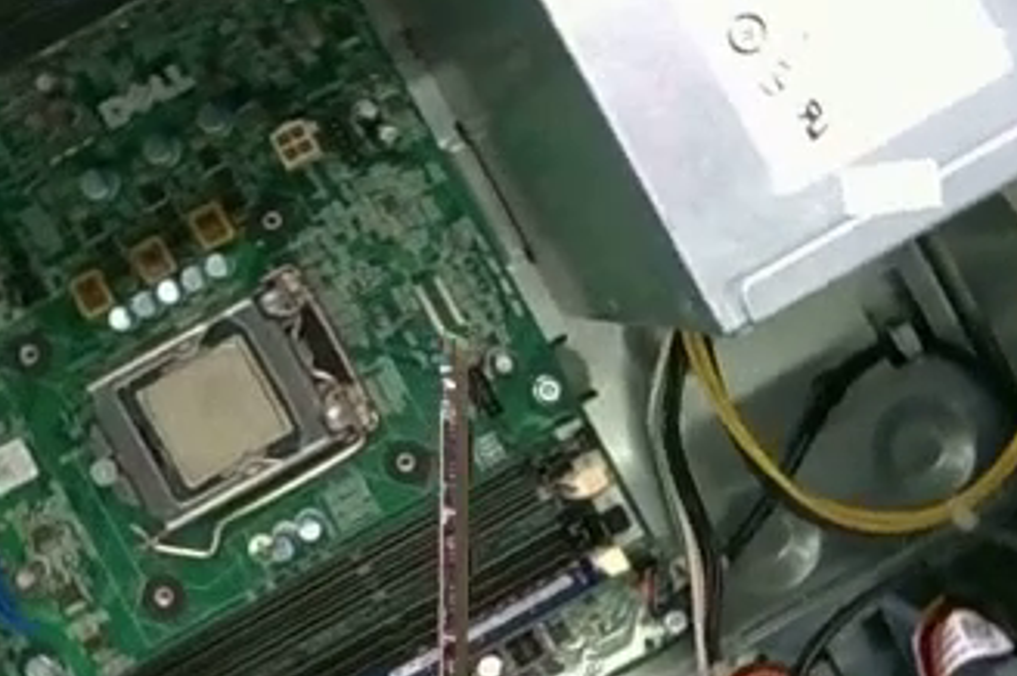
open gripper how much for the CPU socket?
A: 0.068 m
B: 0.141 m
C: 0.295 m
D: 0.615 m
Answer: A
